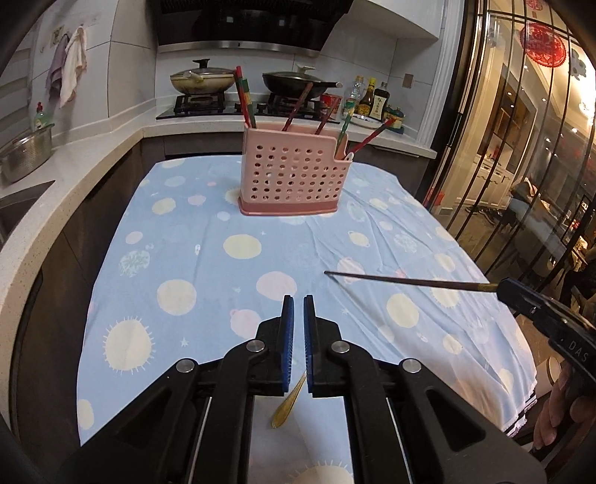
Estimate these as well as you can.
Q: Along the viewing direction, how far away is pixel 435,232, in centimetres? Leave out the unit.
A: 45.3
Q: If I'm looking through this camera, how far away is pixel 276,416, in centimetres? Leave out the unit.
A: 15.9
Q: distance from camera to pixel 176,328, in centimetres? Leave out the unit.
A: 20.3
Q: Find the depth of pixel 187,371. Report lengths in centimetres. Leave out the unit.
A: 6.4
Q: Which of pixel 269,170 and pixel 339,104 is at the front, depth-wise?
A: pixel 269,170
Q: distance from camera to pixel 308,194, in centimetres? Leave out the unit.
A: 38.1
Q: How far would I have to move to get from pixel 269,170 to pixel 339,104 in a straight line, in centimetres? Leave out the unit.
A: 107.8
